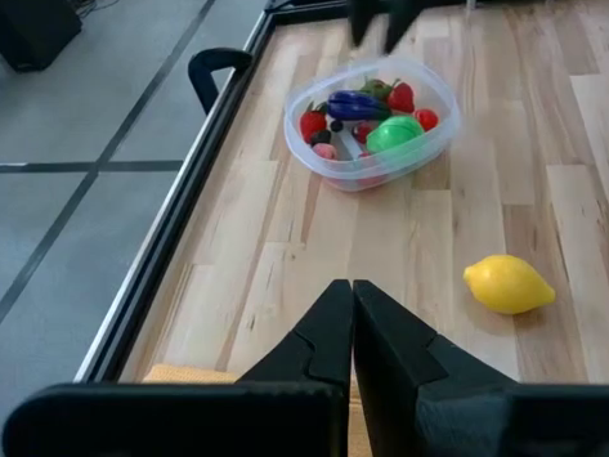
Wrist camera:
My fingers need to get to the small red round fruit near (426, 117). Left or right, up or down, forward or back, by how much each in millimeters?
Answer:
102 to the right, then 17 up, then 359 forward
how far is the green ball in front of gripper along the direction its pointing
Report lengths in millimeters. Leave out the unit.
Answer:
324
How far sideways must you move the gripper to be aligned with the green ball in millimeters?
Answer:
68 to the right
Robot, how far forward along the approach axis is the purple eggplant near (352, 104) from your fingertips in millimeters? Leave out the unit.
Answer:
387
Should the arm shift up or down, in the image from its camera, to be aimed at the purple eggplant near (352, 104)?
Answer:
up
